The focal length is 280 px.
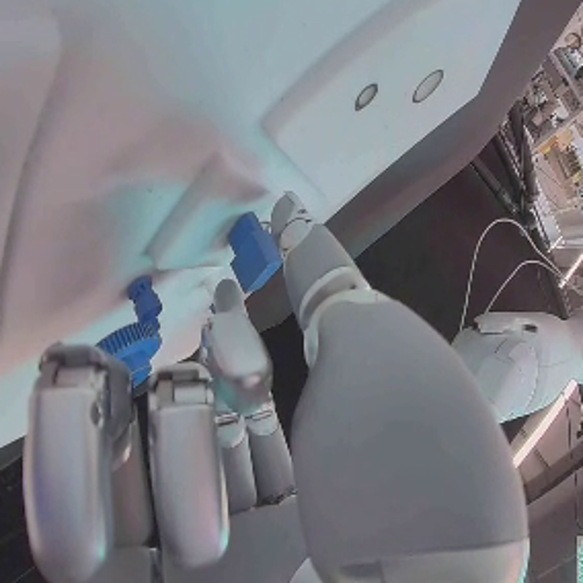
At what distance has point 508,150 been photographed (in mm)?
543

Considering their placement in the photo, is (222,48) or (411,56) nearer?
(222,48)

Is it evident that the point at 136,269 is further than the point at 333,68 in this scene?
Yes

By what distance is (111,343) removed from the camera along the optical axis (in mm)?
144

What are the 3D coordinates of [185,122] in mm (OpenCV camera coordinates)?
(-33, -43, 79)

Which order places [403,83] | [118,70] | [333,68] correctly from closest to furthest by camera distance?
[118,70], [333,68], [403,83]

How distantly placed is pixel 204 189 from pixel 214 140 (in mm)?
17

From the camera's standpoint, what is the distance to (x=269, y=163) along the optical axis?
12.7 cm

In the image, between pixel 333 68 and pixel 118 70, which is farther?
pixel 333 68

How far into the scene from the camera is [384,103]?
126 mm

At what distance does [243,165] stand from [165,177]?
0.111ft

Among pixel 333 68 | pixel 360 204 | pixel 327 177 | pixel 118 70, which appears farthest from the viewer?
pixel 360 204

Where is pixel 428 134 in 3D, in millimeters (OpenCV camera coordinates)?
(123, -119, 224)

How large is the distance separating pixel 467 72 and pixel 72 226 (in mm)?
224

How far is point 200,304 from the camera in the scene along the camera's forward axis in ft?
0.720

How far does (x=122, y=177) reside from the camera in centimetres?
7.7

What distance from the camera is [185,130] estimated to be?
8.2 cm

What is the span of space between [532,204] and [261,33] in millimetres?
740

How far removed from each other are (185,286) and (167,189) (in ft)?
0.278

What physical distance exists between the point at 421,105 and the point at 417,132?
0.046m

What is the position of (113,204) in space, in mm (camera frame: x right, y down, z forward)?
(-60, -25, 82)

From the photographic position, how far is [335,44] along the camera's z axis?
8.8 centimetres

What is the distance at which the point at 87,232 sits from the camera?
8.1 cm
